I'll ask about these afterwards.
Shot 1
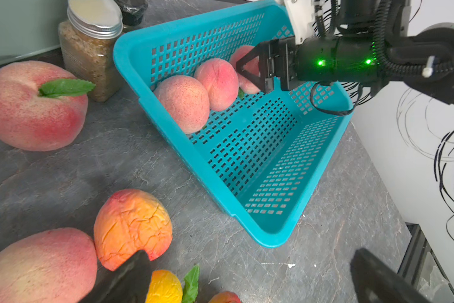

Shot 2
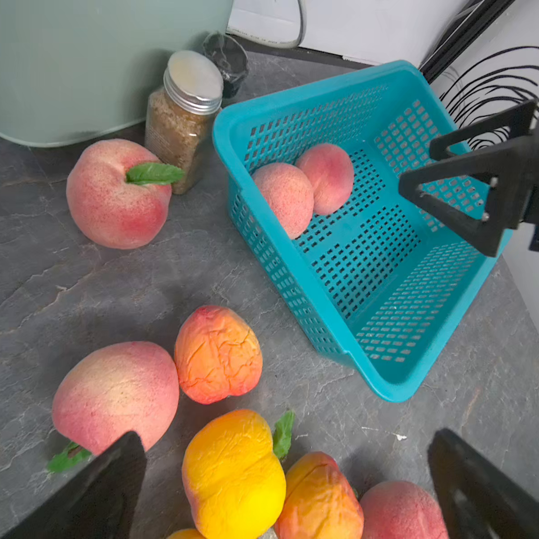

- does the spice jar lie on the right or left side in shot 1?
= left
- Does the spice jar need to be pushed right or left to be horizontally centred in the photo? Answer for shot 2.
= right
